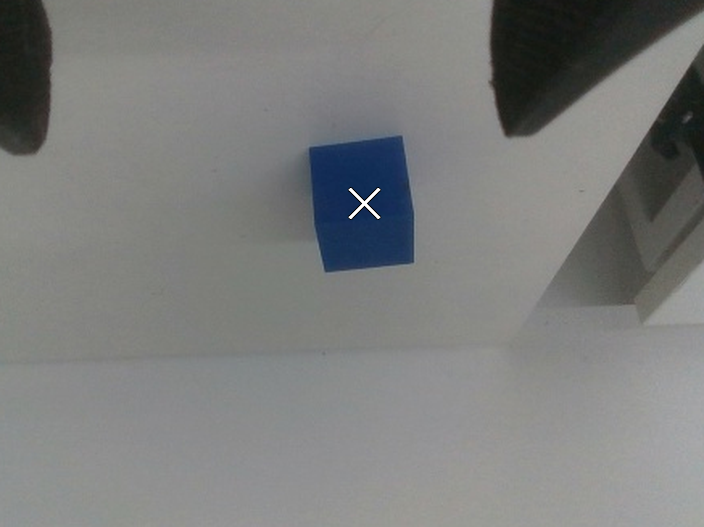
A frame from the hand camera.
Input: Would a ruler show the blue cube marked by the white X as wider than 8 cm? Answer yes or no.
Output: no
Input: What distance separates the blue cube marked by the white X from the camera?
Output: 36.1 cm.
